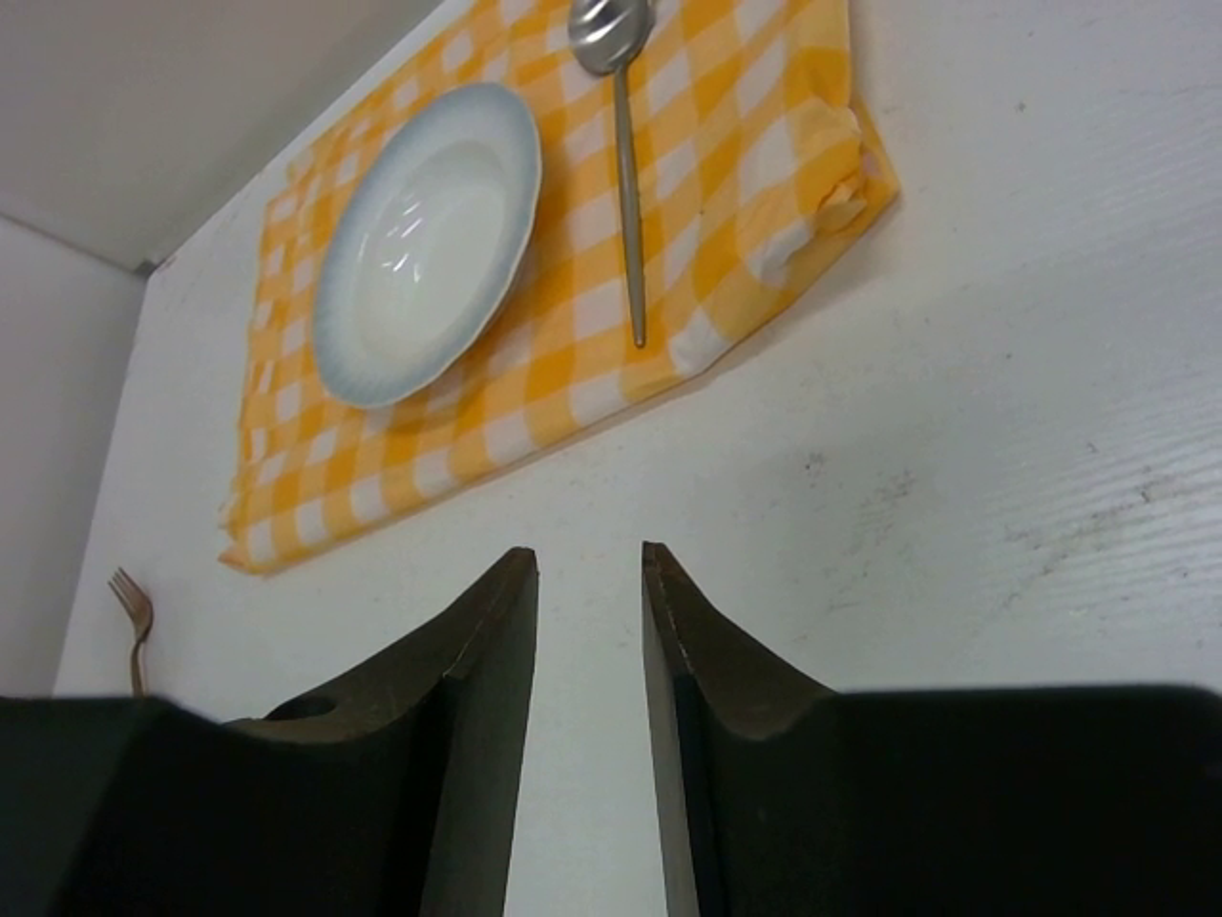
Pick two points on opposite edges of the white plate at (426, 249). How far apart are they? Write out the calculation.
Actual size ≈ 17.3 cm
Edge pixels: (351, 402), (506, 91)
Size in pixels = √((506 - 351)² + (402 - 91)²) = 347 px
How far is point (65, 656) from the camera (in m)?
0.668
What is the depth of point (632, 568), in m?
0.294
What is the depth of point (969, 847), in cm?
2.9
